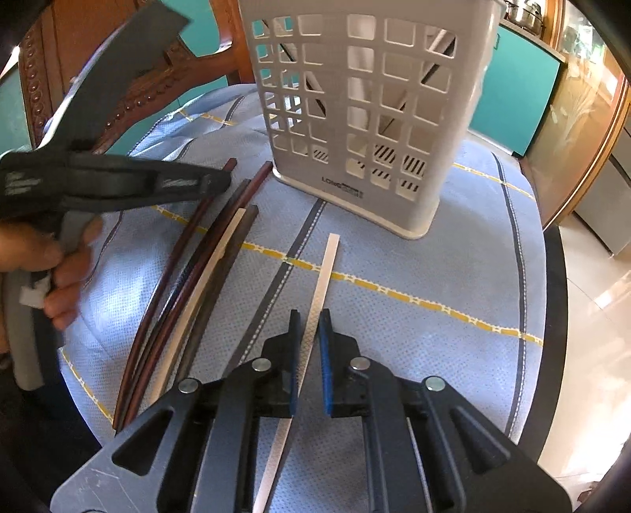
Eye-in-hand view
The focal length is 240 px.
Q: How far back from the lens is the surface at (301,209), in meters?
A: Close to 0.173 meters.
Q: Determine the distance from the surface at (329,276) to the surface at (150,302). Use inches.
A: Around 4.7 inches.
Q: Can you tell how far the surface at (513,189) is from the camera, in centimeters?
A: It's roughly 17.8 centimeters from the lens.
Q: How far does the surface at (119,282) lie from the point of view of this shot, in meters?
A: Looks like 0.141 meters.
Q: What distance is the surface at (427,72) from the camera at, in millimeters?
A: That's 74 millimeters.
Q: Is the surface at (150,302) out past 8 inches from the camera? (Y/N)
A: N
